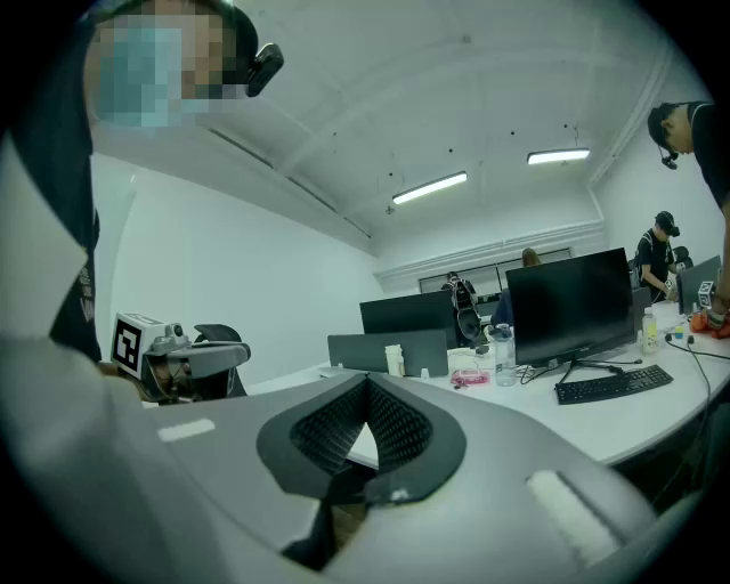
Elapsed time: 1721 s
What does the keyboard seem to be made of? The keyboard seems to be made of black plastic.
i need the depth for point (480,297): 3.14 metres
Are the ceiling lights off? No, they are on.
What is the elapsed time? The elapsed time is 1721 s.
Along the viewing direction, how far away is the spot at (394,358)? 0.84 metres
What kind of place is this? It looks like an office or lab with white walls and desks.
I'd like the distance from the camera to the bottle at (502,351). 0.57 metres
